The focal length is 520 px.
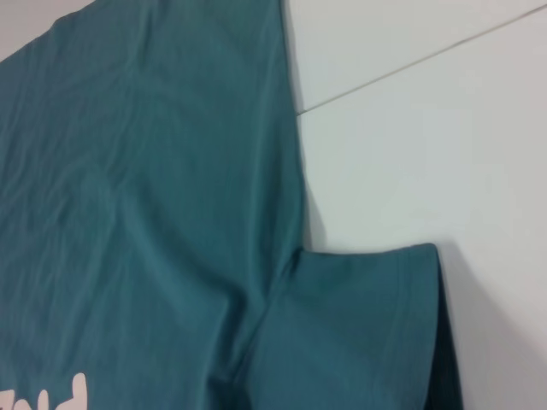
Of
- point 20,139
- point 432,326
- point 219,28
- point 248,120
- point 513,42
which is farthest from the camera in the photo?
point 20,139

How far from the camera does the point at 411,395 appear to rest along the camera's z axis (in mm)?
239

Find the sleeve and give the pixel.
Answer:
[367, 325]

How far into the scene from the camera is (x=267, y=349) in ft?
0.923

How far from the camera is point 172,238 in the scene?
14.37 inches

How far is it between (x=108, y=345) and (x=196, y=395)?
93mm

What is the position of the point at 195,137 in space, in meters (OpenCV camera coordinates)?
(-0.065, -0.055, 0.407)

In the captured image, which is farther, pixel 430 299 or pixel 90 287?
pixel 90 287

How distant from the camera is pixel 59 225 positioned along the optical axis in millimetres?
447

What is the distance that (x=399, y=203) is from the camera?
0.289 m

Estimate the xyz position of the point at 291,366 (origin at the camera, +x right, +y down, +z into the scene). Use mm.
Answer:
(7, 83, 272)

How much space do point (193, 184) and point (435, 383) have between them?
22.0 cm

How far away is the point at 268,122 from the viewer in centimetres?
36.9

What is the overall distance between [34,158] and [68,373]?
257 millimetres

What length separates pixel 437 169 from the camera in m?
0.287

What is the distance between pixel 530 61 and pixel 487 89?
26 millimetres

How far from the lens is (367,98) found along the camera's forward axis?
0.337 meters

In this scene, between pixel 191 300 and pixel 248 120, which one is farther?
pixel 248 120
